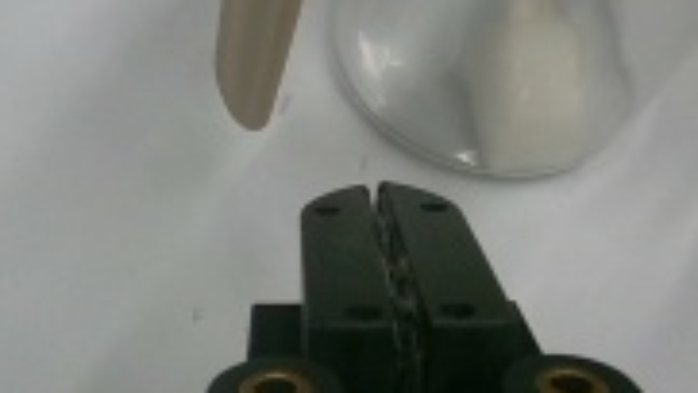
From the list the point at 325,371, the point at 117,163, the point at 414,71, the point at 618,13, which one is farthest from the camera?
the point at 414,71

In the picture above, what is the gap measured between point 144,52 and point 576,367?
14.4 cm

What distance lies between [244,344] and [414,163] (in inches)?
2.30

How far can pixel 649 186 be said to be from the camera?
200mm

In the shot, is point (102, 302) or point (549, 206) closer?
point (102, 302)

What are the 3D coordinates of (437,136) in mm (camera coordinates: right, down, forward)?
(20, -13, 196)

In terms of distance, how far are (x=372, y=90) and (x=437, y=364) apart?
0.409 feet

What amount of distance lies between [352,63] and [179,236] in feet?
0.199

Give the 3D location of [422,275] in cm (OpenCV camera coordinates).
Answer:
(0.8, 0.9, 9.3)

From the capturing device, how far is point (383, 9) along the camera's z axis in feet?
0.696

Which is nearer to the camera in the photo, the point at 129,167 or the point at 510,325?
the point at 510,325

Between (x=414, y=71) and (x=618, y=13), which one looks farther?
(x=414, y=71)

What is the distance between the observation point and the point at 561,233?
0.191 meters

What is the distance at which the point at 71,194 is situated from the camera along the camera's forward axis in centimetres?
17.5

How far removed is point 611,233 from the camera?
0.193 meters

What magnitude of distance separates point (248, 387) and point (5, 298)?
106mm

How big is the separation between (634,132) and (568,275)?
0.143 ft

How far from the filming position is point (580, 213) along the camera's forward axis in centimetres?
19.4

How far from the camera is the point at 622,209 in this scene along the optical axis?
0.196 m

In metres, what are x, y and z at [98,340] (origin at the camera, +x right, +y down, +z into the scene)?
(-0.050, 0.029, 0.162)

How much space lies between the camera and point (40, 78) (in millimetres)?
187

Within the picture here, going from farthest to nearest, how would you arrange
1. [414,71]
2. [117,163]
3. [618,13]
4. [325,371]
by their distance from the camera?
[414,71] → [117,163] → [618,13] → [325,371]

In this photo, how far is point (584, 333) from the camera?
18.0 centimetres
